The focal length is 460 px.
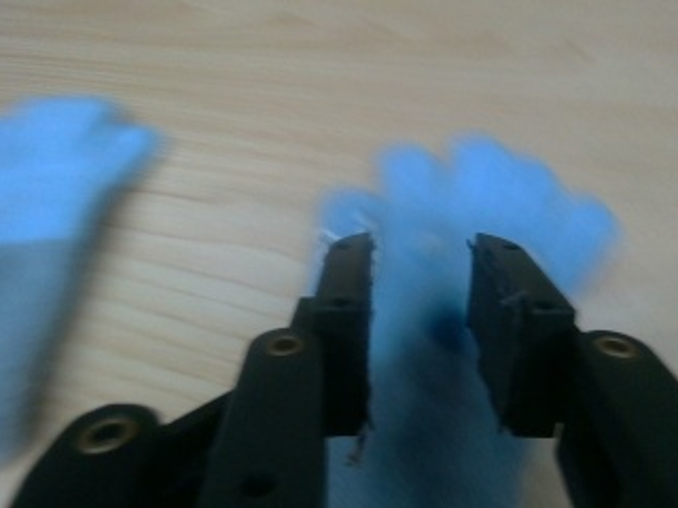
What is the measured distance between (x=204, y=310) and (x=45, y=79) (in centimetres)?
13.1

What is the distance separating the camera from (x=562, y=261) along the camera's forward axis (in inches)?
5.04

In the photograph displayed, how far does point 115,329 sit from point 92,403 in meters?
0.02

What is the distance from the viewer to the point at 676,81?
0.551ft

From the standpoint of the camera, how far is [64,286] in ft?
0.48

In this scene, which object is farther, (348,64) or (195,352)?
(348,64)

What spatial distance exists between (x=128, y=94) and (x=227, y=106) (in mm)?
42

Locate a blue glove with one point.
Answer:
[479,202]

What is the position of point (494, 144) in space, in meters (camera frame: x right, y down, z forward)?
(0.056, -0.039, 0.162)

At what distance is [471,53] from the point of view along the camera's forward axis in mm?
184

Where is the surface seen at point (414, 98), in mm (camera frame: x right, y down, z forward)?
(29, -60, 175)

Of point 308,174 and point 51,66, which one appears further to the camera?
point 51,66

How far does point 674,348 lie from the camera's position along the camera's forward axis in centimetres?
12.4

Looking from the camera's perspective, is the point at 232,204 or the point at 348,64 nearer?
the point at 232,204

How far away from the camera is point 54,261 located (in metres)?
0.14

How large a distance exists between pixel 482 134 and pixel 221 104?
0.329 ft

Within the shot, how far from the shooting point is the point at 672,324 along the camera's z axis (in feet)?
0.42

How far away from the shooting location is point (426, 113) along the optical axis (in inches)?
6.76
